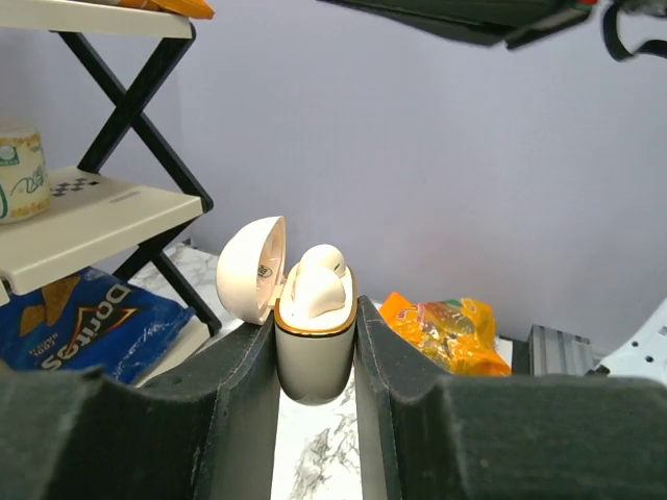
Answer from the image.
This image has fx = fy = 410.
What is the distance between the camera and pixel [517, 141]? 60.9 cm
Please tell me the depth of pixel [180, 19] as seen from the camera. 41.8 cm
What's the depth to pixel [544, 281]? 67.9 cm
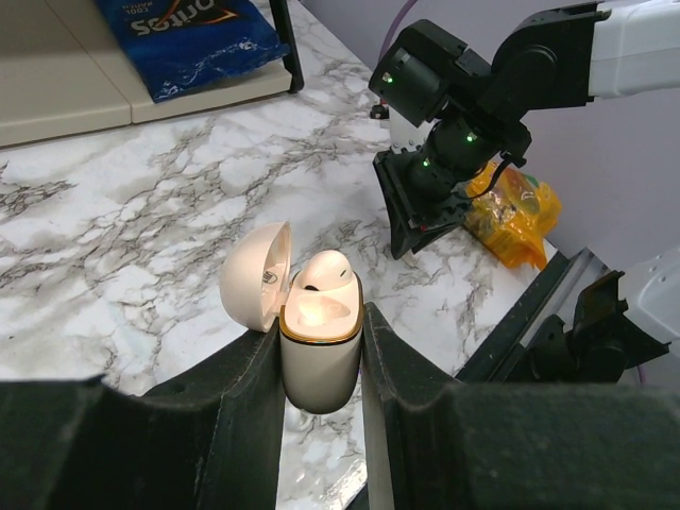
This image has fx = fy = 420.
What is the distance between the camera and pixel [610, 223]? 65.9 cm
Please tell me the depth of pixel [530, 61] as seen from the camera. 28.7 cm
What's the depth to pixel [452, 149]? 36.3 cm
